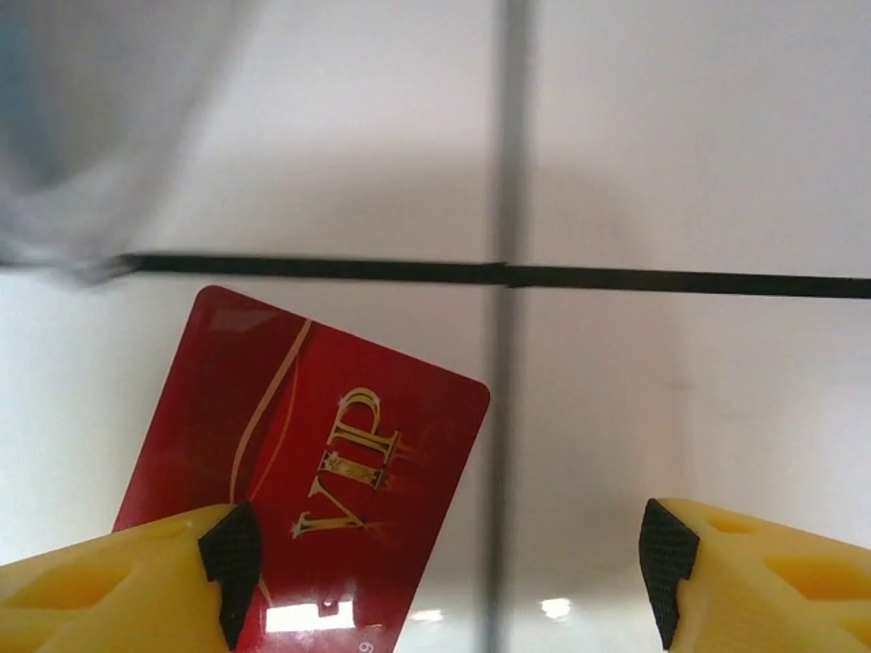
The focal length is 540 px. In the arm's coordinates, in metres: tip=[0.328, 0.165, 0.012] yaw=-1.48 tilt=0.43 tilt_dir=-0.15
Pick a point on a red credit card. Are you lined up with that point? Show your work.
Red credit card: pixel (291, 415)
Where the gripper would land: (443, 518)
Gap right in the image ≈ -0.026 m
Gap up in the image ≈ 0.020 m
Image right, in the arm's axes = (cos(yaw), sin(yaw)) = (cos(-1.48), sin(-1.48)) = (0.091, -0.996)
Image up, in the arm's axes = (-sin(yaw), cos(yaw)) = (0.996, 0.091)
Move = gap right * image right + gap up * image up = -0.026 * (0.091, -0.996) + 0.020 * (0.996, 0.091) = (0.018, 0.028) m
New position = tip + move = (0.328, 0.165) + (0.018, 0.028) = (0.346, 0.193) m
Distance to move = sqrt(0.018^2 + 0.028^2) = 0.033 m
Lined up (within 0.02 m)? 0.033 >= 0.02, so no
